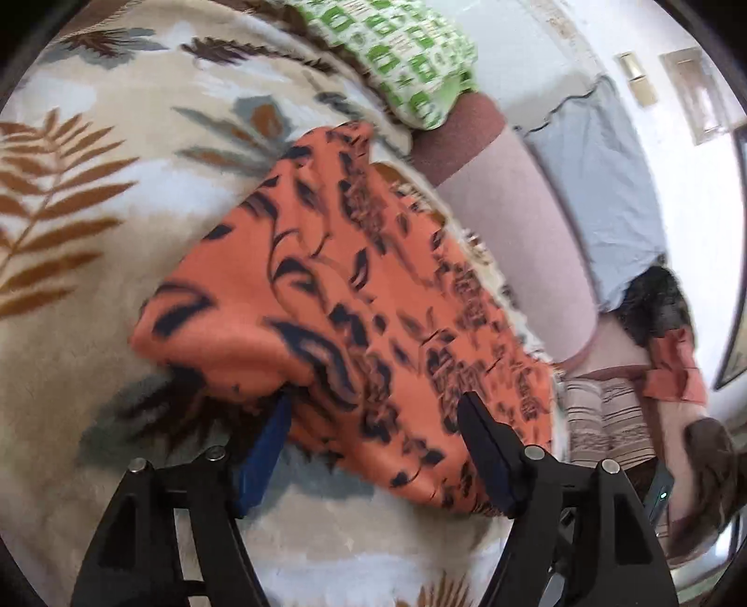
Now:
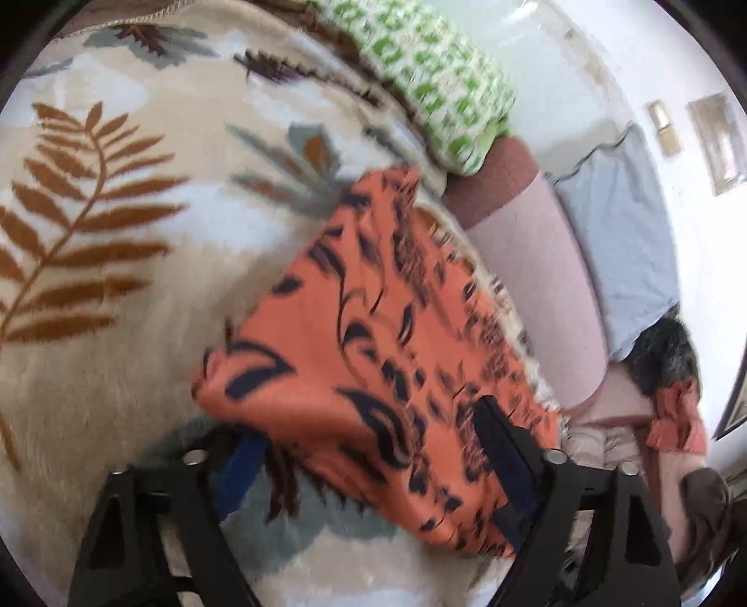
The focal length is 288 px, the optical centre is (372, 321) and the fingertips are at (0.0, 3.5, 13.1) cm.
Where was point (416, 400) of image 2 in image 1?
[378, 346]
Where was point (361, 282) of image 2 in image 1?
[298, 223]
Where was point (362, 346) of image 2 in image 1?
[295, 280]
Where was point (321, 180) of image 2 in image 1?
[270, 144]
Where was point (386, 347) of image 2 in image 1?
[337, 291]
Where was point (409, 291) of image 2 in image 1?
[363, 237]
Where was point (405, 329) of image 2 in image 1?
[360, 274]
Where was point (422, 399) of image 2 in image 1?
[385, 344]
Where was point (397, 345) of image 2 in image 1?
[350, 289]
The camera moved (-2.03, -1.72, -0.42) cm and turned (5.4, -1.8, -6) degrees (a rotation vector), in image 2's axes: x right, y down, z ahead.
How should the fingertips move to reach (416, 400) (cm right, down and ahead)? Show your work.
In image 1: (378, 346)
Lens distortion: small
Without the rotation = (378, 346) rotated by (-5.4, 1.8, 6) degrees = (383, 375)
Disparity in x = 383 − 416 = -33 px
Pixels from centre = 383 − 372 = 11 px
Depth = (focal length × move right − pixels from centre × move ahead) ÷ disparity = (288 × (-2.03) − 11 × (-0.42)) ÷ (-33) = (-584.64 − (-4.62)) ÷ (-33) = -580.02 ÷ (-33) = 17.6 cm
Right of the camera ≈ 2.8 cm
Down from the camera ≈ 5.0 cm
Offset = (right, down, depth) − fingertips = (2.8, 5.0, 17.6) − (0.0, 3.5, 13.1) = (2.8, 1.5, 4.5) cm
Between the fingers? no
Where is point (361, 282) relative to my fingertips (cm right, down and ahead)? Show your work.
In image 1: (298, 223)
Lens distortion: too large to triangulate
Depth by eye ≈ 13.9 cm
Right of the camera = (x − centre x) × depth ÷ focal length = (361 − 372) × 13.9 ÷ 288 = -0.5 cm
Down from the camera = (y − centre y) × depth ÷ focal length = (282 − 321) × 13.9 ÷ 288 = -1.9 cm
Offset = (right, down, depth) − fingertips = (-0.5, -1.9, 13.9) − (0.0, 3.5, 13.1) = (-0.5, -5.4, 0.8) cm
Between the fingers? no
